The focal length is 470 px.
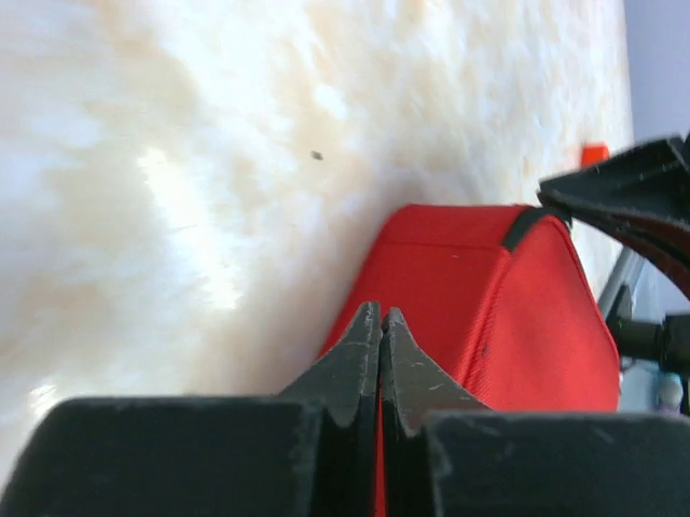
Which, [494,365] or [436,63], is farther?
[436,63]

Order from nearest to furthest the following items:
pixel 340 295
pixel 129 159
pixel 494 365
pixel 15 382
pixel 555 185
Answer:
pixel 15 382 < pixel 129 159 < pixel 494 365 < pixel 340 295 < pixel 555 185

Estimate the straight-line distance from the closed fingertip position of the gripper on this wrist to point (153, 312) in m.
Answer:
0.097

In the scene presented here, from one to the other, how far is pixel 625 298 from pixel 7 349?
2.655ft

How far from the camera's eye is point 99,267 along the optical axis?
17.6cm

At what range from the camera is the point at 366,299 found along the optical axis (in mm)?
251

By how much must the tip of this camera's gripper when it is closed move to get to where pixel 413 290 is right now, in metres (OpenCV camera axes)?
(0.024, -0.003, 0.087)

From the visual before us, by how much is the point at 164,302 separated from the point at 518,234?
16.7cm

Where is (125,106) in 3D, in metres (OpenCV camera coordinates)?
(-0.081, -0.057, 0.178)

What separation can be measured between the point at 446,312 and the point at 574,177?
15.2 cm

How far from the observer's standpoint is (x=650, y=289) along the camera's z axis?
88.7cm

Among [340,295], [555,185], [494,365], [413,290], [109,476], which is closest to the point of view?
[109,476]

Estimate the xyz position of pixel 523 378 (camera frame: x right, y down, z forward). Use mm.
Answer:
(92, 62, 232)

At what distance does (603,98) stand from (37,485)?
28.34 inches

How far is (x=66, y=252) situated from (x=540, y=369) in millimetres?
226

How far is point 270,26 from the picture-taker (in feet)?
0.724

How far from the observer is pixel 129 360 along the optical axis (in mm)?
185

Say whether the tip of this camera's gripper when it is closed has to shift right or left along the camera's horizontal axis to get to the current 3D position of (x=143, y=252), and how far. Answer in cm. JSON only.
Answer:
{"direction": "left", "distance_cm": 8.9}

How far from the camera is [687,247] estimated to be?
0.249 meters

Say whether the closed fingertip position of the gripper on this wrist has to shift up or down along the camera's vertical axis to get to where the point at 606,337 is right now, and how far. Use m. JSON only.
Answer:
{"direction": "down", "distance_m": 0.038}

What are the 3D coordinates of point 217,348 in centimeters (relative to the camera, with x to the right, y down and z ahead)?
(-5.6, 4.0, 21.2)

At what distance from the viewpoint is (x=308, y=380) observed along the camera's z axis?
0.292 ft

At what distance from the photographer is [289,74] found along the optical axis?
231 millimetres

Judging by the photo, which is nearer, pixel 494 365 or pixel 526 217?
pixel 494 365

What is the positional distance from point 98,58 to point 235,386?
144 millimetres

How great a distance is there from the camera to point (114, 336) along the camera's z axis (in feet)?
0.594
